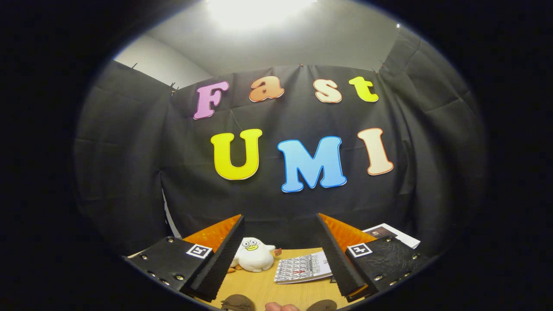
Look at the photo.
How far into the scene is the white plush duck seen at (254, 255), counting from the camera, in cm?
~41.2 centimetres
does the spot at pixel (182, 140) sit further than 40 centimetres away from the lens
yes
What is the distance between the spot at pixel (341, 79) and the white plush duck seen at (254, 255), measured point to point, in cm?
~128.1 centimetres
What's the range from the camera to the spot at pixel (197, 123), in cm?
~85.6 centimetres
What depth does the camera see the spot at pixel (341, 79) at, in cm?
~80.9 centimetres
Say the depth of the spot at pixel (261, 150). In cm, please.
~78.4 centimetres
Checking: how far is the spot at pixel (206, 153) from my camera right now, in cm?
~81.3 centimetres
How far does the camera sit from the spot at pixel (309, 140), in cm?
~76.9 centimetres
